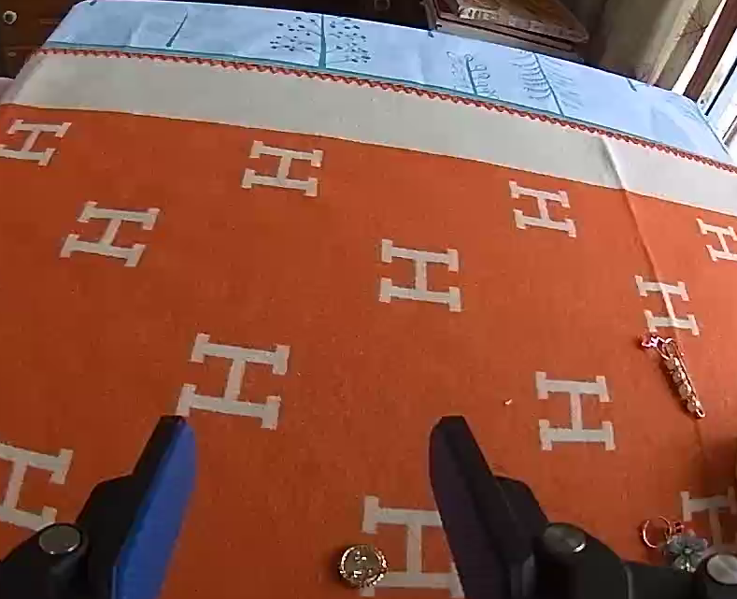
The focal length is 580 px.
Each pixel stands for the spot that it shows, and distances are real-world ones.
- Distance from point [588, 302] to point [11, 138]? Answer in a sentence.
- I get 38.9 cm.
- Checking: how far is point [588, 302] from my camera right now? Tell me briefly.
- 33.3 cm, roughly.
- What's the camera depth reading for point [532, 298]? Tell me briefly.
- Roughly 32.6 cm.
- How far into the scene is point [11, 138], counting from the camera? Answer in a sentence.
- It's about 32.1 cm away.
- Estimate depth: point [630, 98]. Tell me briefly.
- About 51.3 cm from the camera.
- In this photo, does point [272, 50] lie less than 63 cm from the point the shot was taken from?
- Yes.
